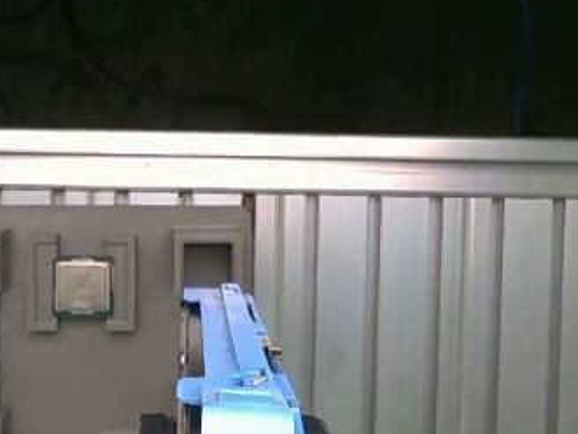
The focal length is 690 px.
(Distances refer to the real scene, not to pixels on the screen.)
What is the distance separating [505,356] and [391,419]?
8.4 centimetres

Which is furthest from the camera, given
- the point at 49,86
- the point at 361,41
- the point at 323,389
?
the point at 361,41

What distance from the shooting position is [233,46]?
1245 millimetres

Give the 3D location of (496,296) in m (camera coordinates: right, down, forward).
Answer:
(0.131, 0.050, 0.467)

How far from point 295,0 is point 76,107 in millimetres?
443

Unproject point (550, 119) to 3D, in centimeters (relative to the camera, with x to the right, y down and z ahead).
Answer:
(48.3, -18.3, 135.2)

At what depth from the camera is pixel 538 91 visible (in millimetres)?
1343

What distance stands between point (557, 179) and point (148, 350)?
282mm

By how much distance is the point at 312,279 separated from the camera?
45.0 cm

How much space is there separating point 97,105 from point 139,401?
0.89 meters

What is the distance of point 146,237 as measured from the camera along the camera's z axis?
0.42m

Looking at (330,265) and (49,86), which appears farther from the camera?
(49,86)

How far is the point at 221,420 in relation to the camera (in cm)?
13.8

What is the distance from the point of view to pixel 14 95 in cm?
119.4

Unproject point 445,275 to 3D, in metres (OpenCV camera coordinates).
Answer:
(0.098, 0.037, 0.461)

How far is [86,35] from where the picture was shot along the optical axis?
1.20 meters

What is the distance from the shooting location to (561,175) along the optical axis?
18.34 inches

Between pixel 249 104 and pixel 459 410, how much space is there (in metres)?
0.87

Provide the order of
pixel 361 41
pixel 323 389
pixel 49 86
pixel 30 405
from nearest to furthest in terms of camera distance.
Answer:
pixel 30 405
pixel 323 389
pixel 49 86
pixel 361 41

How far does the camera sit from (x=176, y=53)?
123.0cm

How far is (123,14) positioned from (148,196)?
885mm

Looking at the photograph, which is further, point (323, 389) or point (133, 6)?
point (133, 6)

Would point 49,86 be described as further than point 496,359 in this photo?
Yes
